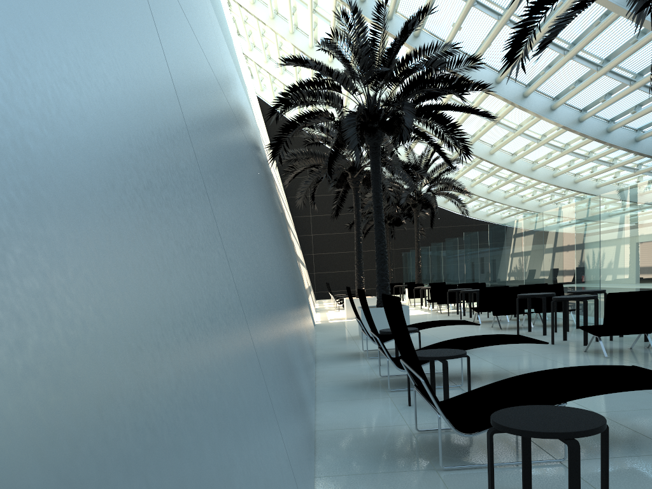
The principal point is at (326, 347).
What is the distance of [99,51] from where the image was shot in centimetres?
142

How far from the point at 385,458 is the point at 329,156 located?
1068 centimetres

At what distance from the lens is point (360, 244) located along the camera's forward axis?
692 inches

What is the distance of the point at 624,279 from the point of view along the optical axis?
10543 mm

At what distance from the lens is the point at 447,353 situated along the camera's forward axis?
5.37m

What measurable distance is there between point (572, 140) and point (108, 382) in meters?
22.4

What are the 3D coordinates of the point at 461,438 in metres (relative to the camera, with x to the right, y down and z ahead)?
(1.05, 0.70, 4.32)

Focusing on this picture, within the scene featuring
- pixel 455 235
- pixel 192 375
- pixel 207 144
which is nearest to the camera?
pixel 192 375

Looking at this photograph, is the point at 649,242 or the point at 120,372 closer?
the point at 120,372

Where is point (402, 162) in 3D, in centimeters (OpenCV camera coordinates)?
(244, -590, 1763)

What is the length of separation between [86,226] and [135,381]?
0.29m

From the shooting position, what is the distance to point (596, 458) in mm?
3688

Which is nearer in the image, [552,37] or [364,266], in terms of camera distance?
[552,37]

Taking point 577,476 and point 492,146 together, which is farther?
point 492,146

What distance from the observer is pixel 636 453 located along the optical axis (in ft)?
12.3

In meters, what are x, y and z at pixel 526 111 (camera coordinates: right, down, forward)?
(6.30, -7.41, 17.42)

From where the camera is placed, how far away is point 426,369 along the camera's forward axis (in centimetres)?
751

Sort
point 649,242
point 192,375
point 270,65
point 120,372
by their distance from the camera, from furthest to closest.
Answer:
point 270,65 > point 649,242 > point 192,375 > point 120,372

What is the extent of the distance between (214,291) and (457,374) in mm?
5432

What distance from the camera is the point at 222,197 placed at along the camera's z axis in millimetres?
3074

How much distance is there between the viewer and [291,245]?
1561 cm

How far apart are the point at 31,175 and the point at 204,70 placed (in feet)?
12.5

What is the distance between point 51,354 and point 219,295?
1.40 m
